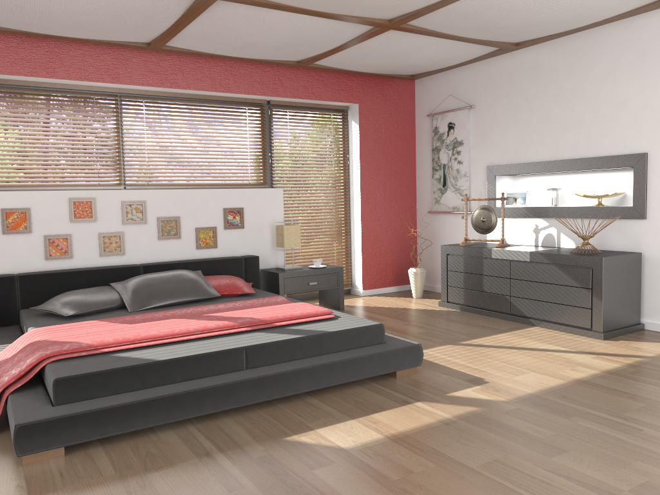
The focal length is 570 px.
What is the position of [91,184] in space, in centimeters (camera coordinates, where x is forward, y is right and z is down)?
(497, -207, -55)

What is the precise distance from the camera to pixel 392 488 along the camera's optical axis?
2.11 metres

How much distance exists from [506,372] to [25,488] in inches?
101

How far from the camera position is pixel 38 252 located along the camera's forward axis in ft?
14.9

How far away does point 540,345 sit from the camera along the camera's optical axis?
408cm

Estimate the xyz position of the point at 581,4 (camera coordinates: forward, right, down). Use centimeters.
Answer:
(385, 169, -163)

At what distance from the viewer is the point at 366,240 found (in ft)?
20.8

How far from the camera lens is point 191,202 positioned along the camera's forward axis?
203 inches

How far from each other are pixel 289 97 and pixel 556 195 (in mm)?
2734

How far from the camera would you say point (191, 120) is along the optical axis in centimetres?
540

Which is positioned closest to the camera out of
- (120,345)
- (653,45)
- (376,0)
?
(120,345)

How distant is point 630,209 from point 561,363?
164 cm

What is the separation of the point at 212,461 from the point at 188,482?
186 millimetres

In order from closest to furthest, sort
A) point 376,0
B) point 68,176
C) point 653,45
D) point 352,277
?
point 376,0 → point 653,45 → point 68,176 → point 352,277

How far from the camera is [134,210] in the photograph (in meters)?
4.90

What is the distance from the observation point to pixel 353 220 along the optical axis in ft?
21.0

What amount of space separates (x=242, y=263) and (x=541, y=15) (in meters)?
3.15

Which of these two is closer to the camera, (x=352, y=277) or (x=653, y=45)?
(x=653, y=45)

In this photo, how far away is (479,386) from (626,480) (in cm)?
113

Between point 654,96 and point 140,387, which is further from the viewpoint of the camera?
point 654,96

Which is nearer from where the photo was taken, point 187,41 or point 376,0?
point 376,0

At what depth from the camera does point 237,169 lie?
18.6 feet

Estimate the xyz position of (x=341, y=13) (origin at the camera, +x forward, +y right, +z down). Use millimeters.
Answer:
(3986, 79, -1634)
